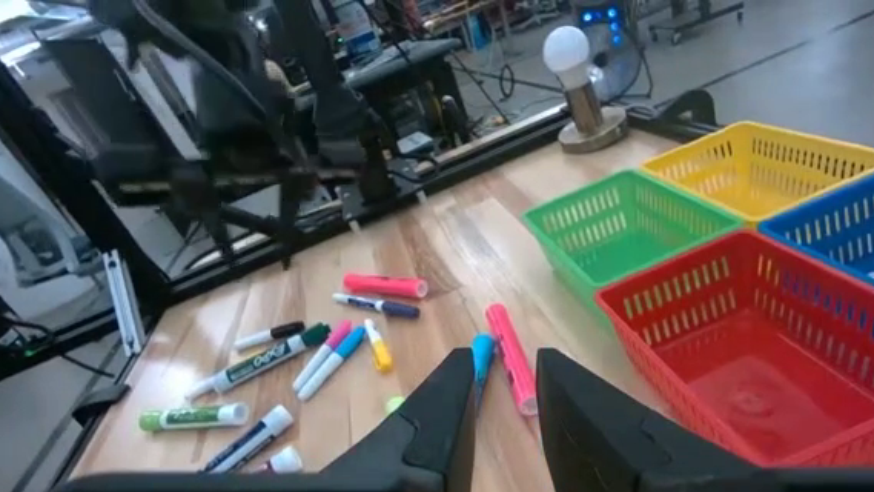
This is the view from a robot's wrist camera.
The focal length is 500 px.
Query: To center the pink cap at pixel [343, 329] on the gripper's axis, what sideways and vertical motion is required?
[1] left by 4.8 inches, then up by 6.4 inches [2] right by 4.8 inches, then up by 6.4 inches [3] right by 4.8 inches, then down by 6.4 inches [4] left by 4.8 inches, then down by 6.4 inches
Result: 4
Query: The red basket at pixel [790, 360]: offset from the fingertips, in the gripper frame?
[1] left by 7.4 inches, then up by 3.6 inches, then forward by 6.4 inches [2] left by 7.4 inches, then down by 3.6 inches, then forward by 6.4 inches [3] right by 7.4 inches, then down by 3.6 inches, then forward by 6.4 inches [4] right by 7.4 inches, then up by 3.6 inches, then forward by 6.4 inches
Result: 3
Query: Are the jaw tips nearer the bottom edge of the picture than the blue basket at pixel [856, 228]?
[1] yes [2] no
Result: 1
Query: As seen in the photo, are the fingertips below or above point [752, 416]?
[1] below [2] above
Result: 2
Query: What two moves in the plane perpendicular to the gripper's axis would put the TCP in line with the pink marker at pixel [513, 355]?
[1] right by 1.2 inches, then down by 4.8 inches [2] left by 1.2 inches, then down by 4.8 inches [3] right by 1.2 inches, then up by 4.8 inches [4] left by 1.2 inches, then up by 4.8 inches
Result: 1
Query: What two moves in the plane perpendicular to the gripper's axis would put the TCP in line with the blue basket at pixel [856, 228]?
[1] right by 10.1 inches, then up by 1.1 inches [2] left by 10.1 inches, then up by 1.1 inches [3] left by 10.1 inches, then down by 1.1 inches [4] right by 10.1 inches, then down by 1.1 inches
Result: 4
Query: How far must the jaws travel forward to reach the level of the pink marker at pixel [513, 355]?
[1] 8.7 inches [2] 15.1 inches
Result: 1
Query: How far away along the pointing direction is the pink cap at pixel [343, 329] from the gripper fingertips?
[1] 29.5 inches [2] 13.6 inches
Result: 2
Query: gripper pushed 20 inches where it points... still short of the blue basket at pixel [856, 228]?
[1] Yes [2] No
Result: 2
